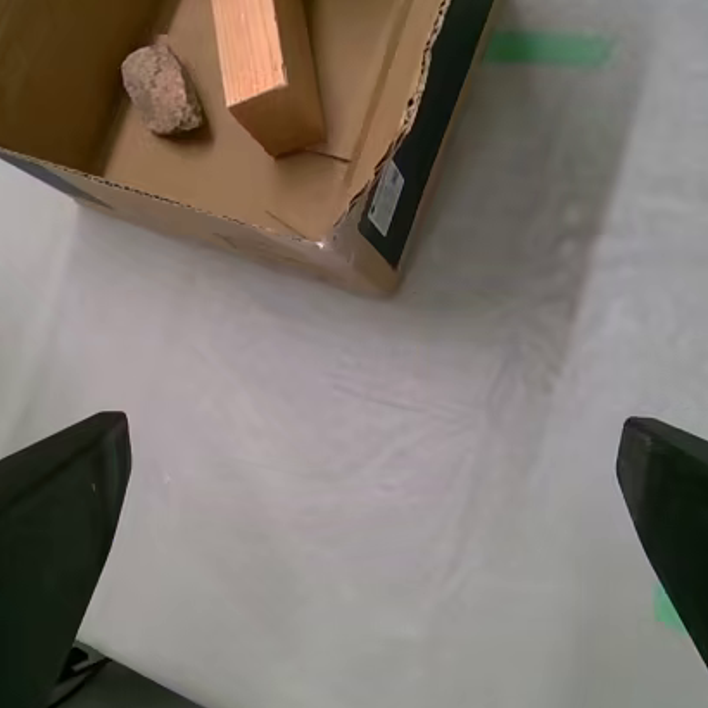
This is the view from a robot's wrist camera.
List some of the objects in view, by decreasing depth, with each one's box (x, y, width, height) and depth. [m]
1. brown rock: [121, 36, 83, 100]; 0.412 m
2. green tape piece: [484, 31, 131, 36]; 0.379 m

